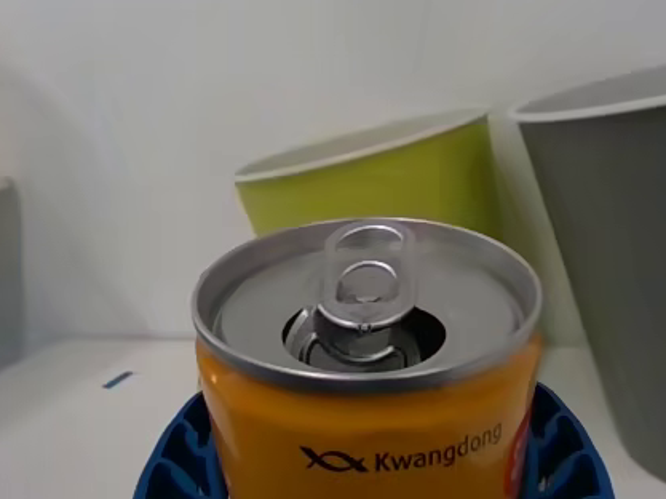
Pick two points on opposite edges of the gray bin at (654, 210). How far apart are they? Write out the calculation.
Actual size: about 25.9 cm
Edges: (634, 74), (634, 456)
Size in pixels = 456 - 74 = 382 px
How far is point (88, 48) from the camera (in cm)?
74.3
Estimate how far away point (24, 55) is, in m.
0.805
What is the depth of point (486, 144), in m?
0.434
